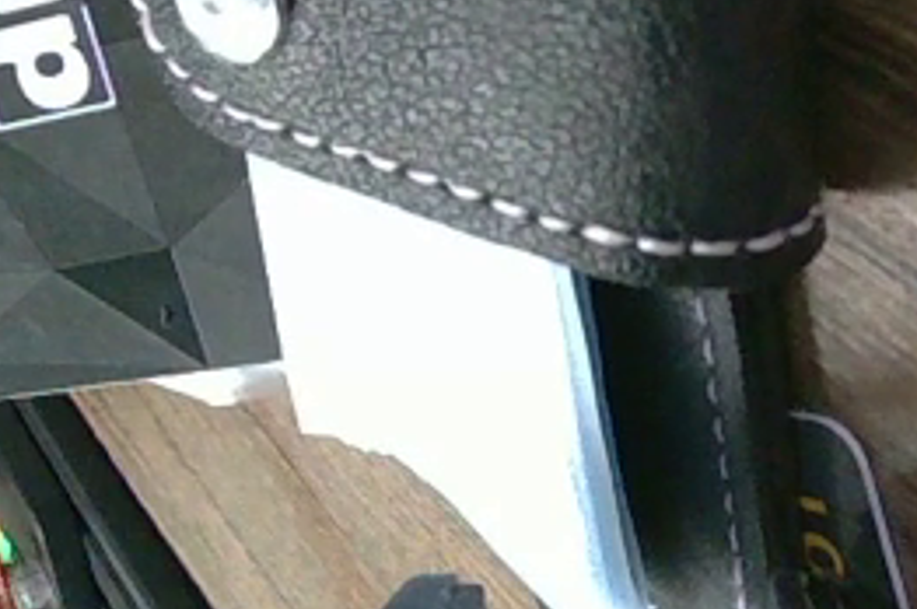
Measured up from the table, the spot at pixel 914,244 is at 0.0 inches.
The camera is 2.1 inches above the table.
